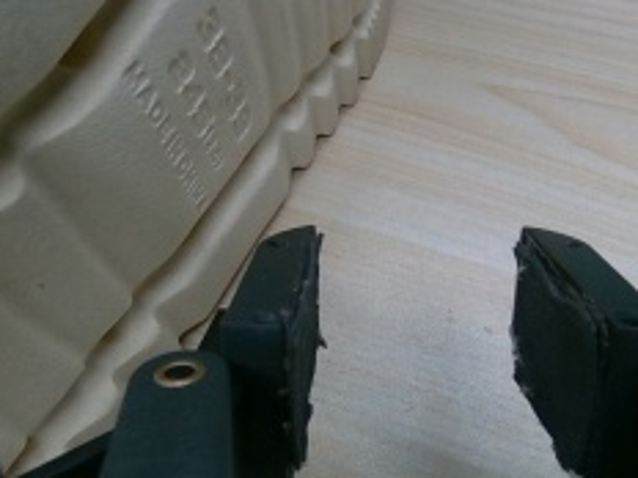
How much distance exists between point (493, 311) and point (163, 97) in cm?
9.3

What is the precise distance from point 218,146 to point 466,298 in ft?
0.23

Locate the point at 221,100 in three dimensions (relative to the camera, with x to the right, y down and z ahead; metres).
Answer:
(-0.020, -0.029, 0.125)

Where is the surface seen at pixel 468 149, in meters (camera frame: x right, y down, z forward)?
(0.046, -0.027, 0.181)

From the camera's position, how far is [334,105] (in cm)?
18.0

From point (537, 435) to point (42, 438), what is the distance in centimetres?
10.1

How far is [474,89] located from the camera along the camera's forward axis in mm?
196

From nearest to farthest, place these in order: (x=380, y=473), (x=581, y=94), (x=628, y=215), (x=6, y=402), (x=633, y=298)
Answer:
(x=633, y=298) → (x=6, y=402) → (x=380, y=473) → (x=628, y=215) → (x=581, y=94)

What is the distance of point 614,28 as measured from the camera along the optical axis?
0.21 meters

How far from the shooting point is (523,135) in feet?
0.60

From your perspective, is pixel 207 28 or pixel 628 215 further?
pixel 628 215

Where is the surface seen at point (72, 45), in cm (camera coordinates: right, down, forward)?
(-3.7, -2.9, 9.3)

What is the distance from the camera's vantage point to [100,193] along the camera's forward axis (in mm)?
105

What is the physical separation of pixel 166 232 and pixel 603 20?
18.2 cm

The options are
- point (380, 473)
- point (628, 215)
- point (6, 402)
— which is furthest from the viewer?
point (628, 215)

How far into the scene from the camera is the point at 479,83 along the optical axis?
0.647 feet

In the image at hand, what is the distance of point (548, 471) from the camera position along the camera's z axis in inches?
4.91

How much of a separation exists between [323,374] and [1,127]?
8.6 cm

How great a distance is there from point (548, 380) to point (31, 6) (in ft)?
0.28

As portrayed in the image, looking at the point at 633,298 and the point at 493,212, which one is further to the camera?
the point at 493,212

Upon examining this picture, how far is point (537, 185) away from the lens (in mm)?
171

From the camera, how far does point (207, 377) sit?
0.224 feet

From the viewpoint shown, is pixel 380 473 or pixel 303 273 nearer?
pixel 303 273
